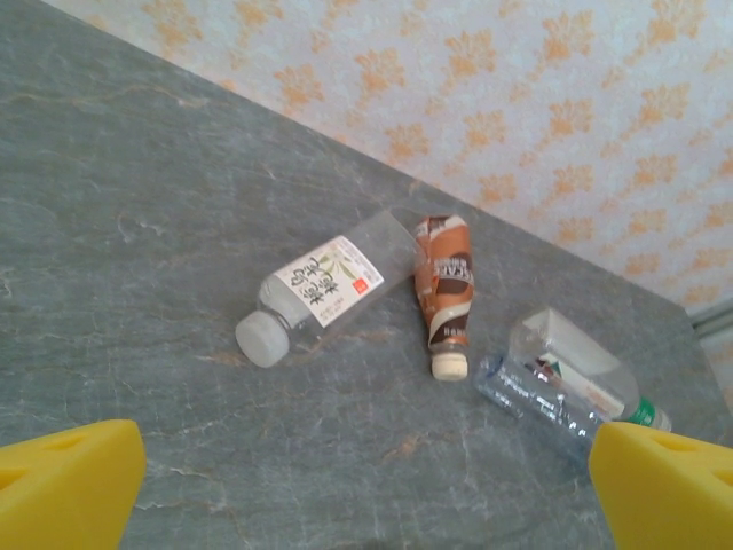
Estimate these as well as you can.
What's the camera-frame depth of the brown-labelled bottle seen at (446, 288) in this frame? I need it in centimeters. The picture puts the brown-labelled bottle seen at (446, 288) at a depth of 43.0 centimeters.
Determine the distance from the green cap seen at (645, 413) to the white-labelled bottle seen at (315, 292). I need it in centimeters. In the real scene, the green cap seen at (645, 413) and the white-labelled bottle seen at (315, 292) are separated by 38.9 centimeters, point to point.
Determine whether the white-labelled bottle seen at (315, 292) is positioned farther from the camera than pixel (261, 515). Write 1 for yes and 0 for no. 1
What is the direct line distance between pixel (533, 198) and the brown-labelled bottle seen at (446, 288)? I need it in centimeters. Going straight from pixel (533, 198) to the brown-labelled bottle seen at (446, 288) covers 26.1 centimeters.
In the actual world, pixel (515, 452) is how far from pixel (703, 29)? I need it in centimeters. The real-world distance between pixel (515, 452) and pixel (703, 29) is approximately 44.4 centimeters.
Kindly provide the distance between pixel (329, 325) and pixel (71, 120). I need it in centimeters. The segment joining pixel (329, 325) and pixel (71, 120) has a length of 28.8 centimeters.
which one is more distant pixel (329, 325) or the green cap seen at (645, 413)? Comparing how far pixel (329, 325) and the green cap seen at (645, 413) are from the camera, the farther is the green cap seen at (645, 413).
